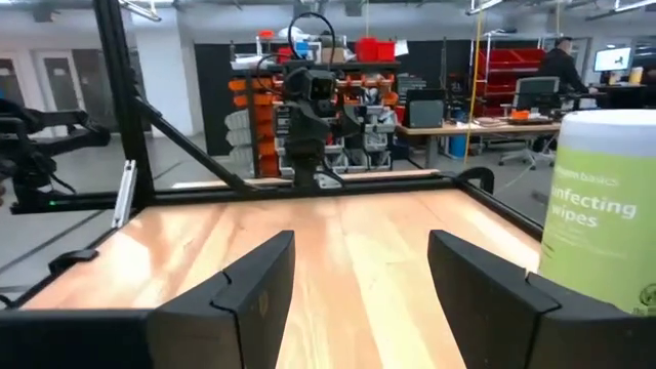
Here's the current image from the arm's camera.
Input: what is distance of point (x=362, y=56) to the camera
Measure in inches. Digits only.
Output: 90.9
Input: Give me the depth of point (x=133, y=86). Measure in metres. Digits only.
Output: 0.663
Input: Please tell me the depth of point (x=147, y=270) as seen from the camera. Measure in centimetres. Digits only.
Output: 47.3
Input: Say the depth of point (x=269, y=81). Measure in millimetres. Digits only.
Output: 2501
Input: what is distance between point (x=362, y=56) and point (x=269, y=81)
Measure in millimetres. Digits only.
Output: 723
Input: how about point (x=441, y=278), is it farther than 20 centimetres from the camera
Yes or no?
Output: no
